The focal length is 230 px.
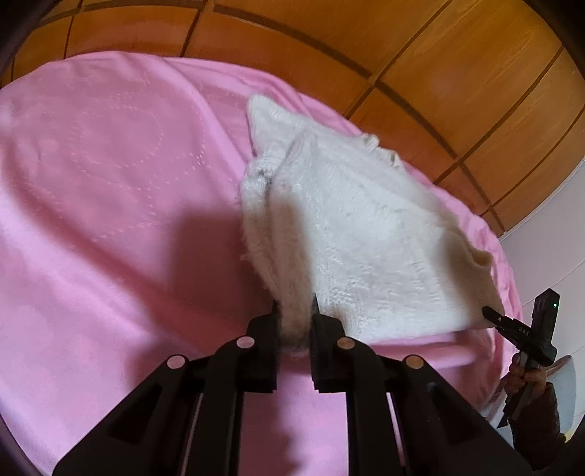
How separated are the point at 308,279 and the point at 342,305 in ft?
0.16

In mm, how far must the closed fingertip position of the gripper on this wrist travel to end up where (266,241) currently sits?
43

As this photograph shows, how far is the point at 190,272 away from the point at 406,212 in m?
0.25

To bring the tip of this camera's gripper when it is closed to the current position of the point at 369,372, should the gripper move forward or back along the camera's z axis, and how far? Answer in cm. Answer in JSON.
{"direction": "back", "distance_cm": 6.9}

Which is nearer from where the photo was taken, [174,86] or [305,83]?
[174,86]

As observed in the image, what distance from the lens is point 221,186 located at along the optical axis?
186 mm

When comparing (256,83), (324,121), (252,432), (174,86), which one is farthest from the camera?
(324,121)

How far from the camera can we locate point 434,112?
1.371 ft

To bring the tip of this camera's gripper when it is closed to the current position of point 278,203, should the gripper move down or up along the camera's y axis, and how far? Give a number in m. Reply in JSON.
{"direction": "up", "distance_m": 0.064}

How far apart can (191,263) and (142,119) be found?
175 millimetres

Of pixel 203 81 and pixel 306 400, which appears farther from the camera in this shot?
pixel 203 81

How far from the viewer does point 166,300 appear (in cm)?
11.9

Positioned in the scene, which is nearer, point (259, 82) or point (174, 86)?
point (174, 86)

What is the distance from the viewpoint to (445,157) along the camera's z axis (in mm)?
529

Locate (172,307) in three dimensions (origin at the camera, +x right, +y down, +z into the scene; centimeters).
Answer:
(-7.2, 3.7, 11.9)

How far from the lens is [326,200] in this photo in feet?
0.69

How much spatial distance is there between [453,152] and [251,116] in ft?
2.06

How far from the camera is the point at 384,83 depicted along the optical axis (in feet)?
1.25

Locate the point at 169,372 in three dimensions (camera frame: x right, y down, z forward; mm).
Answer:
(-41, 43, 59)

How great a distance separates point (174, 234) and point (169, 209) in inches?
0.89

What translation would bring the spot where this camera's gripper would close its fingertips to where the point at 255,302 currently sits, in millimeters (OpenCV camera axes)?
(-24, 4, 18)

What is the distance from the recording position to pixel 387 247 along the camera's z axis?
0.712 feet

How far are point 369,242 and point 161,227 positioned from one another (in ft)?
0.60

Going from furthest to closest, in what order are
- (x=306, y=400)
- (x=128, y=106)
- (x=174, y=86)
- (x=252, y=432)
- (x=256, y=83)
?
(x=256, y=83) > (x=174, y=86) > (x=128, y=106) > (x=306, y=400) > (x=252, y=432)

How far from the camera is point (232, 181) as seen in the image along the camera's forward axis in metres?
0.20

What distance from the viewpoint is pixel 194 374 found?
65 millimetres

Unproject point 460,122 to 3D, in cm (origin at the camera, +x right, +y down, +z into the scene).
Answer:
(47.2, -34.3, 42.1)
